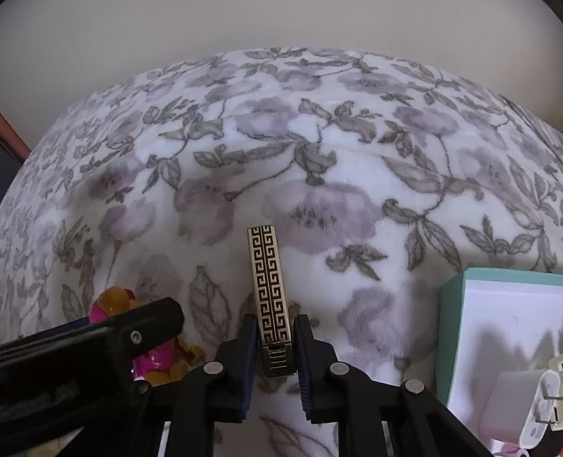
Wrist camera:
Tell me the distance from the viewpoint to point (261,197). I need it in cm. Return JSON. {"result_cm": 16.8}
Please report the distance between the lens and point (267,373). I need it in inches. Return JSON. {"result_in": 4.1}
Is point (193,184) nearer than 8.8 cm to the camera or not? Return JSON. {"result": false}
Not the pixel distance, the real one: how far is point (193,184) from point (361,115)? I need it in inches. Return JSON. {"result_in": 6.1}
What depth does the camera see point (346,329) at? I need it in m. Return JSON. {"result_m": 0.120}
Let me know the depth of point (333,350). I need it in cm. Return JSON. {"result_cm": 8.6}
